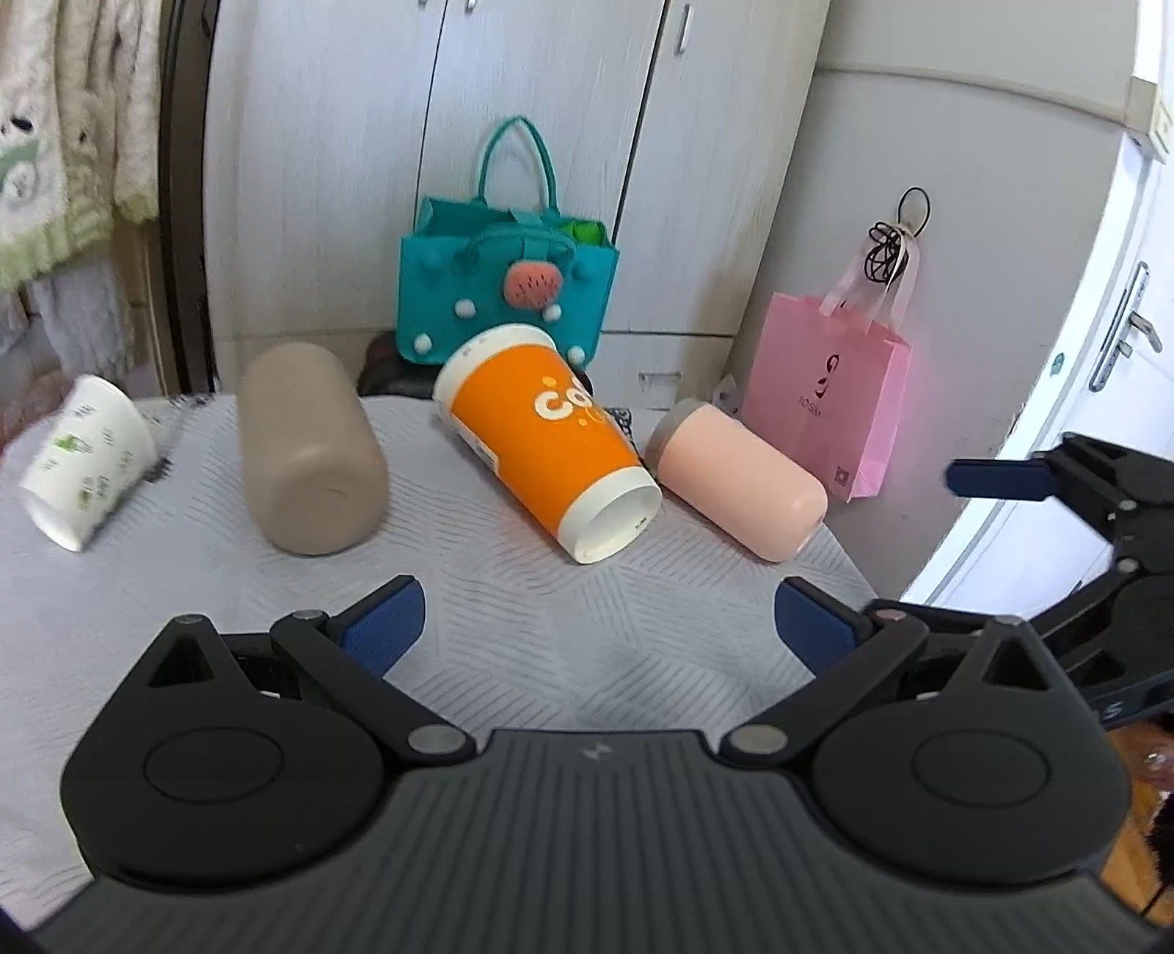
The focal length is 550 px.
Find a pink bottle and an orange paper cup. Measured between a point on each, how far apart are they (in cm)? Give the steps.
Pink bottle: pixel (738, 489), depth ≈ 31.4 cm
Orange paper cup: pixel (547, 445), depth ≈ 28.0 cm
Offset across the image ≈ 11.1 cm
Depth offset = 31.4 - 28.0 = 3.4 cm
Total distance = √(offset across the image² + depth offset²) = √(11.1² + 3.4²) = 11.6 cm
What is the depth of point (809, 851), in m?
0.04
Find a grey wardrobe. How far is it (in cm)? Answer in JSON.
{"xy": [551, 111], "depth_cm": 72.8}
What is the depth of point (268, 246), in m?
0.69
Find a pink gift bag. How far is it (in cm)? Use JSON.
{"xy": [826, 390], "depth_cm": 81.9}
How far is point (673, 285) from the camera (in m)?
1.01
